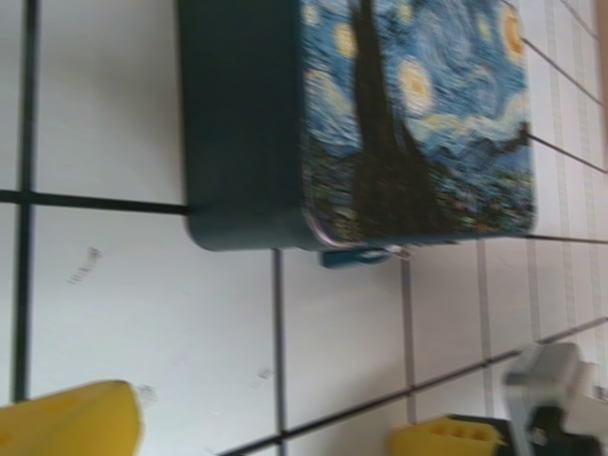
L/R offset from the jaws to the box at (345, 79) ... left: 9 millimetres
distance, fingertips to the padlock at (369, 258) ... 142 millimetres
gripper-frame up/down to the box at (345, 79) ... up: 46 millimetres
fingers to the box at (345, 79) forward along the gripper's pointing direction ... 94 millimetres
